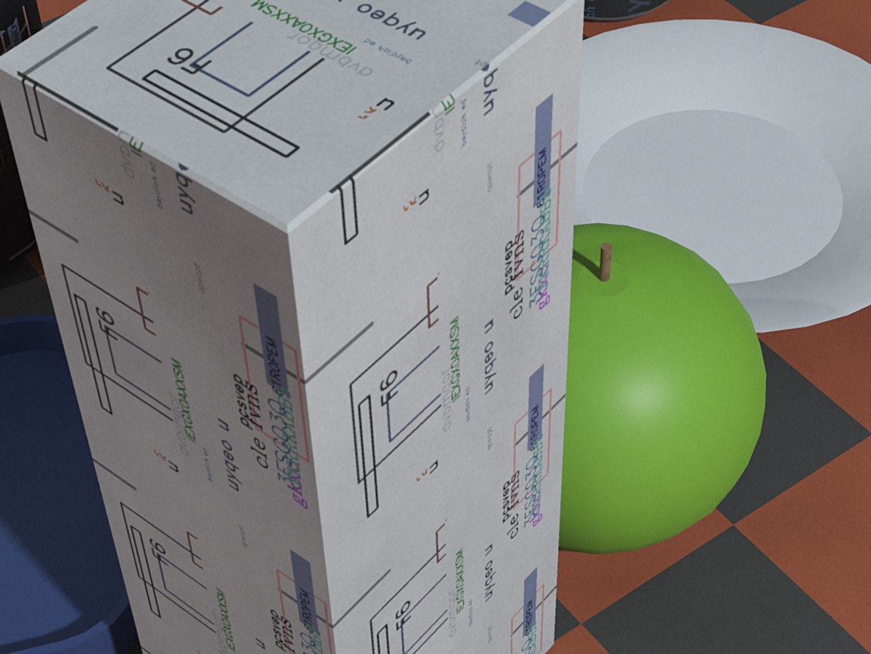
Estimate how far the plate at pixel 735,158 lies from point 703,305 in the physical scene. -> 15 cm
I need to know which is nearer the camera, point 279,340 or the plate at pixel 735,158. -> point 279,340
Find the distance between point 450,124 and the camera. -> 27 cm
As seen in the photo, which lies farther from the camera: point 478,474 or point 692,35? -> point 692,35
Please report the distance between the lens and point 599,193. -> 53 cm
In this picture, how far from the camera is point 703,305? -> 41 cm
